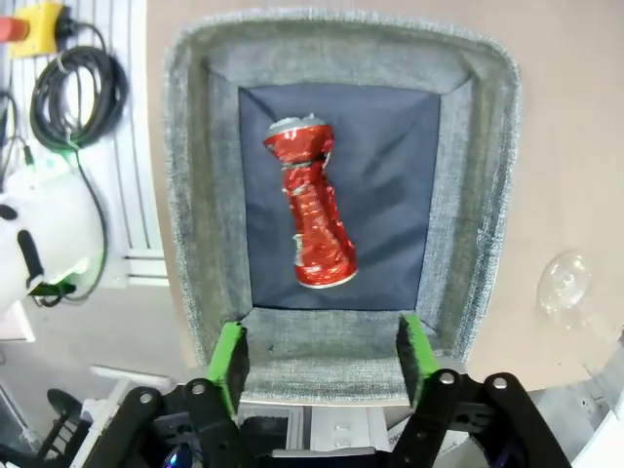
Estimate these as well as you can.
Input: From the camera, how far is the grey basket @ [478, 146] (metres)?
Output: 0.245 metres
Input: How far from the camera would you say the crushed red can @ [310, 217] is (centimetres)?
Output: 25.9 centimetres
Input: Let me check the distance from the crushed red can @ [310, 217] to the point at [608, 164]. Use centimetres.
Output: 32.1 centimetres
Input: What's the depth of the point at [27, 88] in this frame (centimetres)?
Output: 37.8 centimetres
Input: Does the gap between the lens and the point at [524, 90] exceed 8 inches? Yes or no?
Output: Yes
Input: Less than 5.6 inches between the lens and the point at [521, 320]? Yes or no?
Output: No
